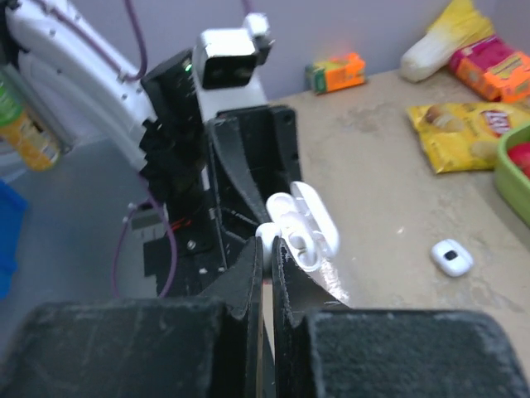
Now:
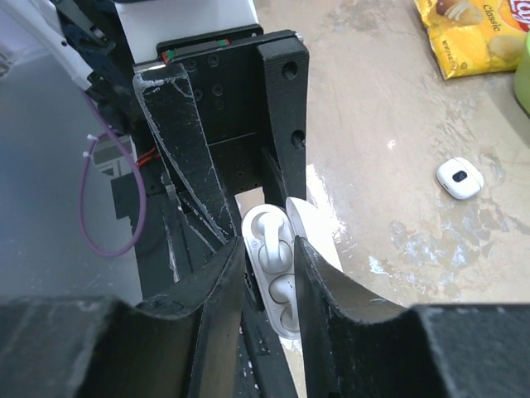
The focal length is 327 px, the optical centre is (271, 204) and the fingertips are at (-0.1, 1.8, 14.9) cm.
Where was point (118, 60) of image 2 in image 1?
[178, 152]
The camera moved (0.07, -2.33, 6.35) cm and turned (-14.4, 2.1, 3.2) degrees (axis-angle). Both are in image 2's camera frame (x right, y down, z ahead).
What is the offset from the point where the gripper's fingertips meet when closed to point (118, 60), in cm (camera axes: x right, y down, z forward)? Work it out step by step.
Match in image 1: (178, 152)
Lens distortion: small
Without the rotation = (178, 152) rotated by (14.4, -2.1, -3.2) degrees = (152, 67)
Parallax in x = 152 - 118 = 34 px
Pixels from centre = 152 - 271 = -119 px
Depth = (focal length × move right - pixels from centre × move ahead) / parallax = (327 × 0.07 - (-119) × 6.35) / 34 = (22.89 - (-755.65)) / 34 = 778.54 / 34 = 22.9 cm
Right of the camera = (x - centre x) × depth / focal length = (118 - 271) × 22.9 / 327 = -10.7 cm
Down from the camera = (y - centre y) × depth / focal length = (60 - 204) × 22.9 / 327 = -10.1 cm
Offset = (right, down, depth) - fingertips = (-10.7, -10.1, 22.9) - (-0.1, 1.8, 14.9) = (-10.6, -11.9, 8.0) cm
Between the fingers? no
